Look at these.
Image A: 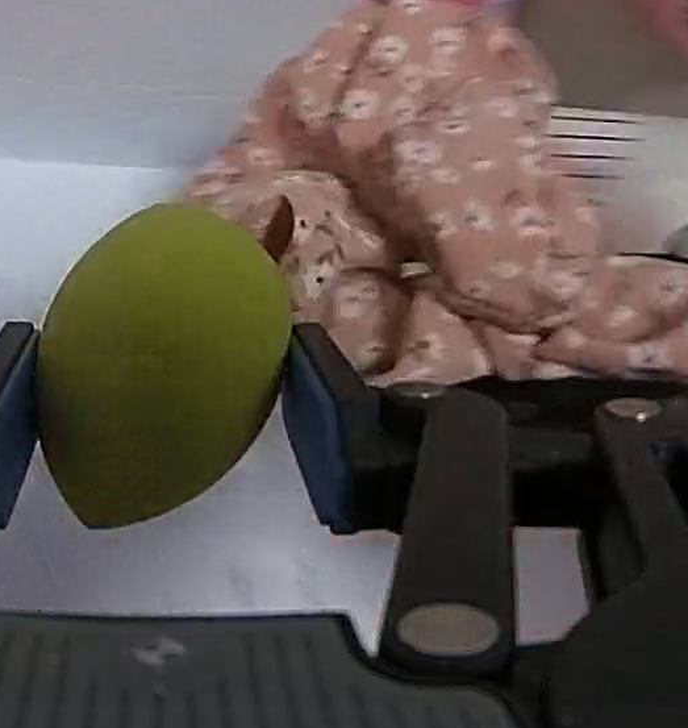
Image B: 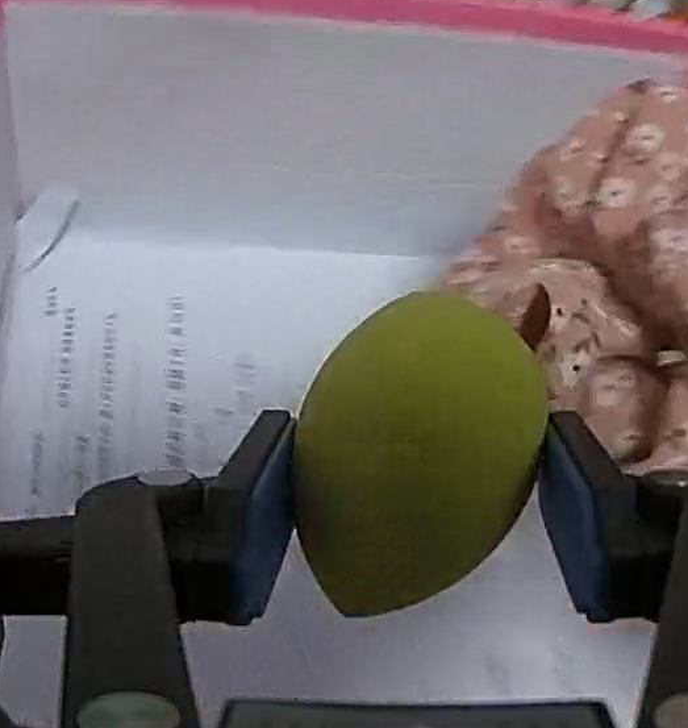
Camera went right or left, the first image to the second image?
left
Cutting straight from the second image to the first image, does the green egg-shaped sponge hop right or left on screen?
left
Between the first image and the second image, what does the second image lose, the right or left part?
right
